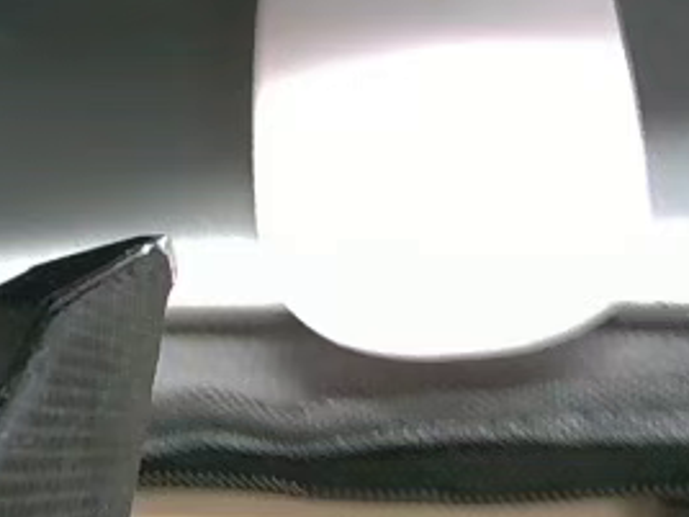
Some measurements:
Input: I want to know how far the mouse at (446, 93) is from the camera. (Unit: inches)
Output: 5.2 in
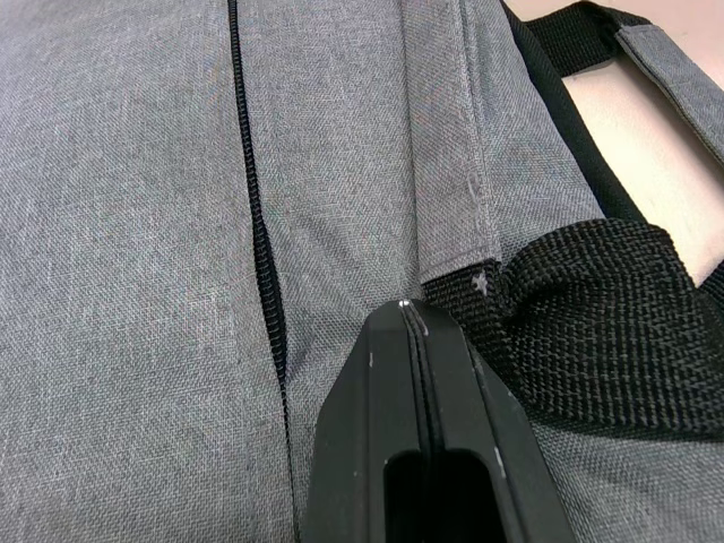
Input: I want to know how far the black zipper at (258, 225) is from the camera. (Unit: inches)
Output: 4.2 in
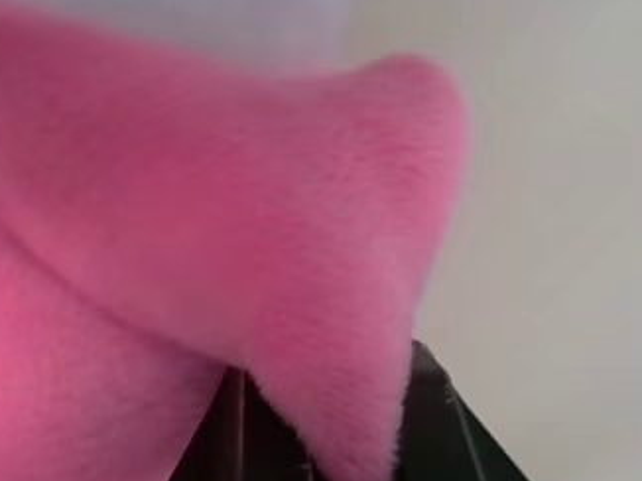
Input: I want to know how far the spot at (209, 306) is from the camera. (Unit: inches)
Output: 2.8 in
